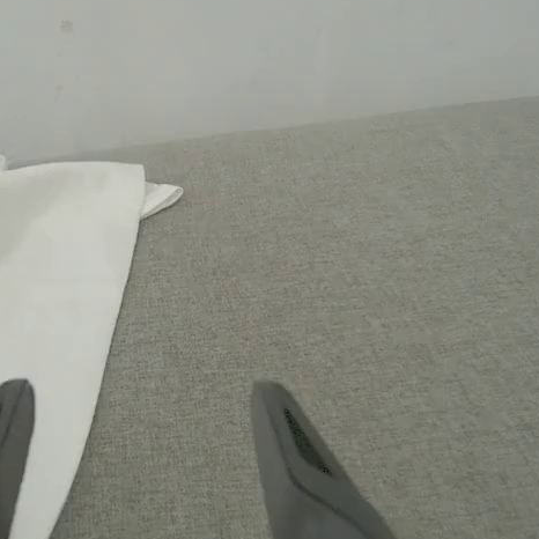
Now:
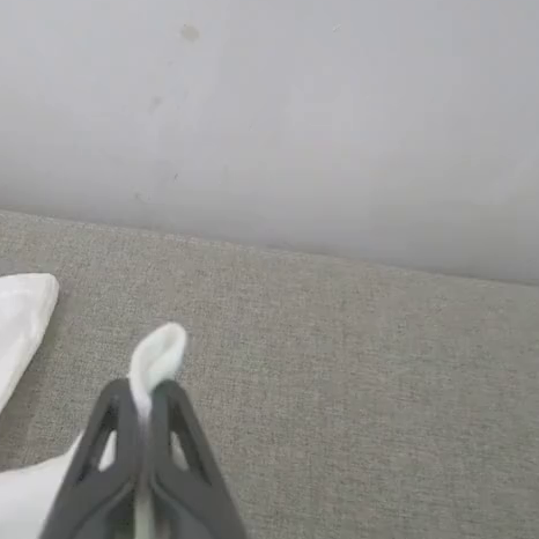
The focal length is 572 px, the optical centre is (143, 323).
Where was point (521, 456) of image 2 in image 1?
[372, 147]
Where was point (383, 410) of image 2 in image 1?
[265, 149]
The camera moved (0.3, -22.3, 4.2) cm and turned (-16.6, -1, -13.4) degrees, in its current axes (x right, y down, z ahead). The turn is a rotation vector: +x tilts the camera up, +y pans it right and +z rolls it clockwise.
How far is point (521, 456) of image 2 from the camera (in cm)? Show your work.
Match in image 1: (372, 147)
Lens distortion: small
With the camera's turn undone = (372, 147) rotated by (16.6, 1, 13.4) degrees = (475, 13)
Disparity in y = 13 - 456 = -443 px
Pixels from centre = 13 - 323 = -310 px
Depth = (focal length * move down - pixels from centre * move ahead) / disparity = (572 * (-22.3) - (-310) * 4.2) / (-443) = (-12755.6 - (-1302)) / (-443) = -11453.6 / (-443) = 25.9 cm
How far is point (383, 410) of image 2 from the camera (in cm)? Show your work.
Match in image 1: (265, 149)
Lens distortion: small
With the camera's turn undone = (265, 149) rotated by (16.6, 1, 13.4) degrees = (357, -14)
Disparity in y = -14 - 410 = -424 px
Pixels from centre = -14 - 323 = -337 px
Depth = (focal length * move down - pixels from centre * move ahead) / disparity = (572 * (-22.3) - (-337) * 4.2) / (-424) = (-12755.6 - (-1415.4)) / (-424) = -11340.2 / (-424) = 26.7 cm
